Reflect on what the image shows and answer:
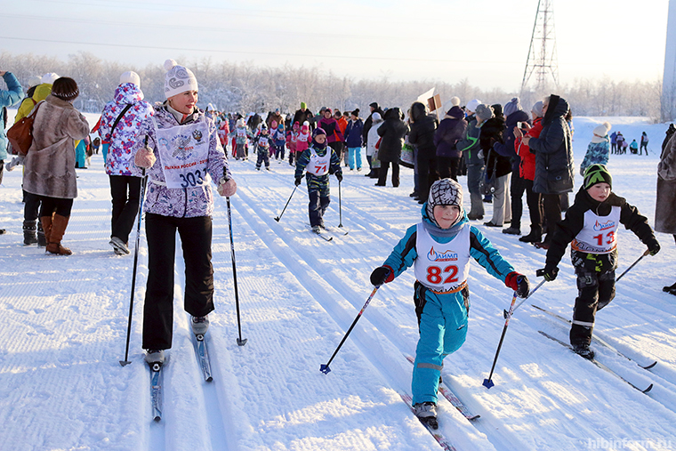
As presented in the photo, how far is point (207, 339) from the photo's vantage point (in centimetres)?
377

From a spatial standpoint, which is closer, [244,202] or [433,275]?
[433,275]

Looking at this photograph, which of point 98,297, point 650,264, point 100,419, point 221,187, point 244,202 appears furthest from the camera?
point 244,202

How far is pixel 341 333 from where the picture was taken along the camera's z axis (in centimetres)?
393

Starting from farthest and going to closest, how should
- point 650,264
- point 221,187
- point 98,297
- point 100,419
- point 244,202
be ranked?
point 244,202, point 650,264, point 98,297, point 221,187, point 100,419

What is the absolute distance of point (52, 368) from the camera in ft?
10.6

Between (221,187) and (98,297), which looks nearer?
(221,187)

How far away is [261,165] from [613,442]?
1425 centimetres

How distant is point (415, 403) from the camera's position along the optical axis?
2879mm

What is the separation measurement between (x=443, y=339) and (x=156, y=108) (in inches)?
90.9

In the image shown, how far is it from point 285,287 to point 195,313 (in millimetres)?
1397

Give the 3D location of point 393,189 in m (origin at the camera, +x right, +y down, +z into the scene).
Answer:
(1.28, -0.84, 11.93)

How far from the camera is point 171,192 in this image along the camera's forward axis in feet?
11.0

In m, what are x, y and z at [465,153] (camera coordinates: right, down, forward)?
(2.09, -1.18, 8.50)

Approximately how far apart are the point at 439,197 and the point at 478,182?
221 inches

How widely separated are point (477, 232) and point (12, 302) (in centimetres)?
376

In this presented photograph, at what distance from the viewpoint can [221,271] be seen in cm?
541

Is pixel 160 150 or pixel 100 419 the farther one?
pixel 160 150

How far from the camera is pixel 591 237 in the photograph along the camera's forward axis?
12.3 feet

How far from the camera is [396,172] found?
486 inches

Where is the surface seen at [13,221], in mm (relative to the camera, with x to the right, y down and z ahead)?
(-4505, -49, 7207)

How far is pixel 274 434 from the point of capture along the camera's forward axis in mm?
2650

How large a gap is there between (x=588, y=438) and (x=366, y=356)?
144cm
